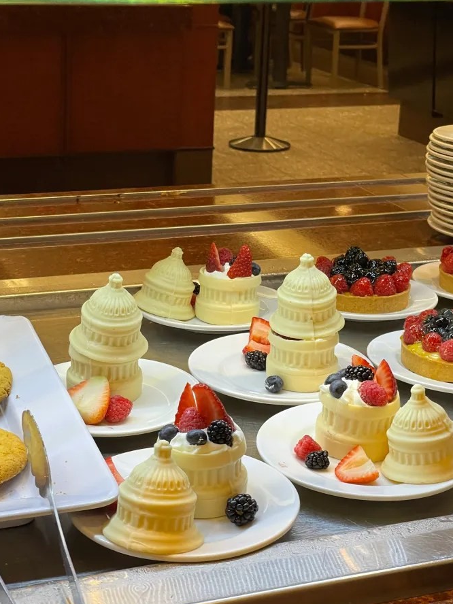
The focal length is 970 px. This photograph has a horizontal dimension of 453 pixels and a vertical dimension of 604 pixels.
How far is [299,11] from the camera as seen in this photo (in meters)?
3.71

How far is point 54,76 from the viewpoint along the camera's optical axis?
231 cm

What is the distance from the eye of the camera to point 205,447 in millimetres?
847

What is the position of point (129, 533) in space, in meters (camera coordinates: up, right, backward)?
(-0.19, -0.08, -0.78)

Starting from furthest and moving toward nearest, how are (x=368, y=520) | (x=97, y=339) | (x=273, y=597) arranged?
(x=97, y=339)
(x=368, y=520)
(x=273, y=597)

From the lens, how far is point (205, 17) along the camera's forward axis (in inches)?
97.1

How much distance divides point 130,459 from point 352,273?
60 centimetres

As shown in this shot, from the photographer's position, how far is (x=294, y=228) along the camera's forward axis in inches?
63.5

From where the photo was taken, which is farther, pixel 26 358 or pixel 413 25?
pixel 413 25

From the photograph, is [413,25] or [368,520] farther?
[413,25]

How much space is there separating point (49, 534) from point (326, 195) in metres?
1.09

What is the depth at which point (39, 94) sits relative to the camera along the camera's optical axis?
7.51 feet

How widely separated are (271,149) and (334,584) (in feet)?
10.9

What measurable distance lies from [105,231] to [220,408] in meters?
0.70

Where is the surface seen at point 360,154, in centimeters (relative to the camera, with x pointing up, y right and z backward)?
(63, 58, -416)

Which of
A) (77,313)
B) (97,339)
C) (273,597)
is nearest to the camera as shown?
(273,597)

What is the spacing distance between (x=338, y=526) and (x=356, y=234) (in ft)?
2.76

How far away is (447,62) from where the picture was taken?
4376 millimetres

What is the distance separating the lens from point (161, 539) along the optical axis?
781mm

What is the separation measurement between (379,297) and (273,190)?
45 centimetres

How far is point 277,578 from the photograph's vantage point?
744mm

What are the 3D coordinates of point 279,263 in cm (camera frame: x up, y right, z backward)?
(6, 8, -146)

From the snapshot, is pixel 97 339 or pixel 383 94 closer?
pixel 97 339
